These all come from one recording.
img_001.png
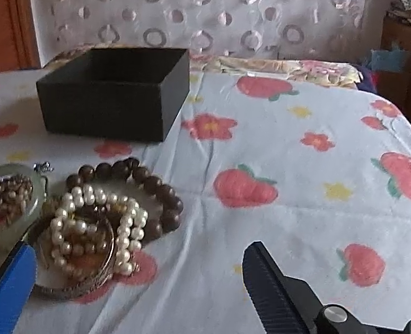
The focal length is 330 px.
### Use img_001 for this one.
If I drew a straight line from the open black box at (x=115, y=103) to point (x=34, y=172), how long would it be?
about 9.3 cm

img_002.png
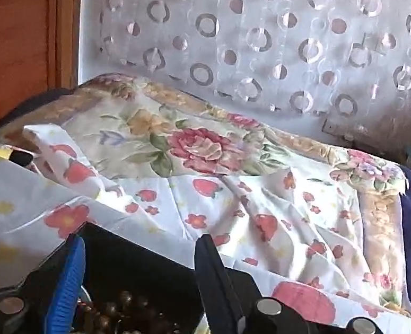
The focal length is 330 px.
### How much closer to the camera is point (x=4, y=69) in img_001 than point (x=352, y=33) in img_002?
52.5 cm

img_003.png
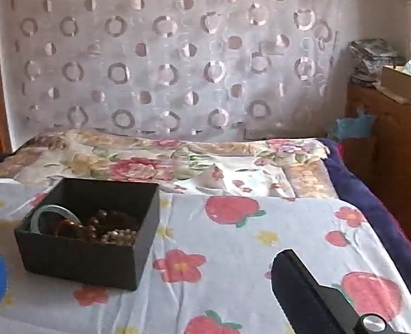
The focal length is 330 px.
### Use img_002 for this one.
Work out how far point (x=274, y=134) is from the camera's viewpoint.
about 126.7 cm

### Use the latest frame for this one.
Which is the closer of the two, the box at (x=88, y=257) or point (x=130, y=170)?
the box at (x=88, y=257)

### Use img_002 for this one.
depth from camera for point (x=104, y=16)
about 196.5 cm

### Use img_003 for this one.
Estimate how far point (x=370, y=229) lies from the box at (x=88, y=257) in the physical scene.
about 35.3 cm

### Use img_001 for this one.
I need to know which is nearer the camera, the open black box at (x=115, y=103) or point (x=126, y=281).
point (x=126, y=281)

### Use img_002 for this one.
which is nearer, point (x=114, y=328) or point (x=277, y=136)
point (x=114, y=328)

